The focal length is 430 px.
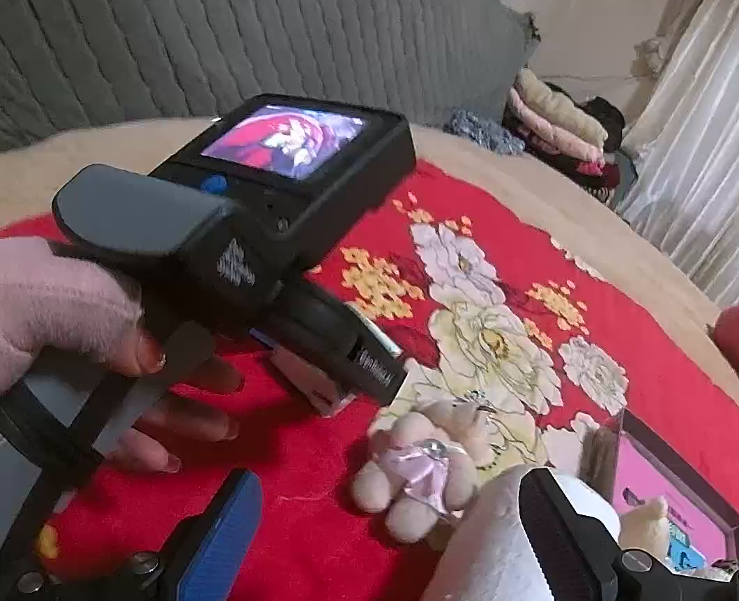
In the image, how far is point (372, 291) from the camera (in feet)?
1.25

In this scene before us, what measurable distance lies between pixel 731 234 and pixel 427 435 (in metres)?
2.93

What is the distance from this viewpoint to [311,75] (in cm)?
78.8

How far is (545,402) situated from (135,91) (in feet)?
2.13

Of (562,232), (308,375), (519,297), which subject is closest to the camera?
(308,375)

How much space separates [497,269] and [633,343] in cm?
23.9

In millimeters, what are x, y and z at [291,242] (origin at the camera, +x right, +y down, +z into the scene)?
(-21, -16, 115)

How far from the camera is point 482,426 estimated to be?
248 mm

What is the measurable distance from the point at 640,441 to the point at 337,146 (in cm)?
37.5

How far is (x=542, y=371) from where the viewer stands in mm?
398

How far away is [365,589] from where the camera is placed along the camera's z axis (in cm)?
17.4

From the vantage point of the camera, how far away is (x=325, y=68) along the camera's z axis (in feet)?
2.65

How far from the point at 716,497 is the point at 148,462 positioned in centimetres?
49.2

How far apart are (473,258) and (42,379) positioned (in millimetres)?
501

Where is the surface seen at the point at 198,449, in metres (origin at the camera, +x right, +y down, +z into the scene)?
(-0.090, 0.074, 0.202)

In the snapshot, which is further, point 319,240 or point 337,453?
point 337,453

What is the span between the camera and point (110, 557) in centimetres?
14.1

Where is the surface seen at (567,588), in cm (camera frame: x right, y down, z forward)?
(4.2, 6.0, 6.9)

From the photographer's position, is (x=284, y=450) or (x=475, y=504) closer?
(x=475, y=504)

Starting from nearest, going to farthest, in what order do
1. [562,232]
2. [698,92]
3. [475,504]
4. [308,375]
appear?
[475,504], [308,375], [562,232], [698,92]

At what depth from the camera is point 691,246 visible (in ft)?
7.27

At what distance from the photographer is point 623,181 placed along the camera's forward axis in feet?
7.45
